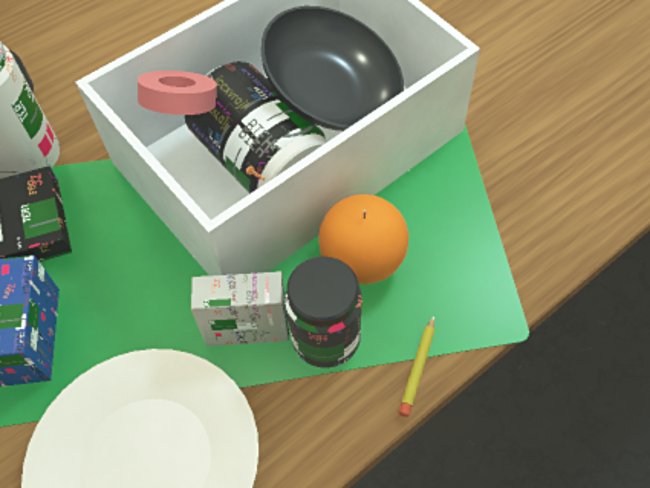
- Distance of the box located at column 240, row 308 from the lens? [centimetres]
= 60.6
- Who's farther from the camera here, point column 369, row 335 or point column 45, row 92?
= point column 45, row 92
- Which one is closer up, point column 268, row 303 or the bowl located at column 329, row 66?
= point column 268, row 303
